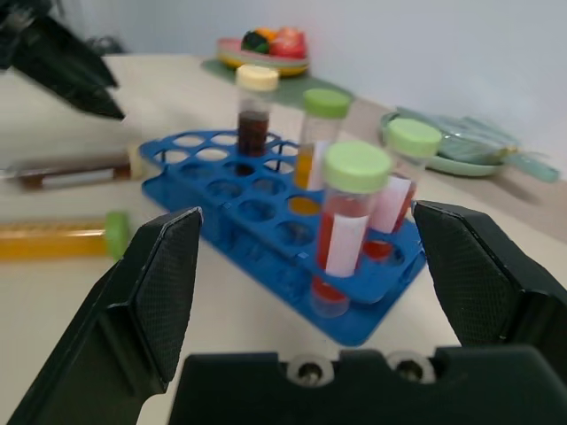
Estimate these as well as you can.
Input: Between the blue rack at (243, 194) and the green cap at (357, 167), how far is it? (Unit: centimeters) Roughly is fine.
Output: 12 cm.
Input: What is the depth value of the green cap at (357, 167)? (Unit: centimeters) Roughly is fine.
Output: 17 cm.
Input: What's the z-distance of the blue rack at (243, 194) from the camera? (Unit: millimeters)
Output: 264 mm.
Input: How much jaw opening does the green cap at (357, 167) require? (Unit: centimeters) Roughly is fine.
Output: 3 cm.
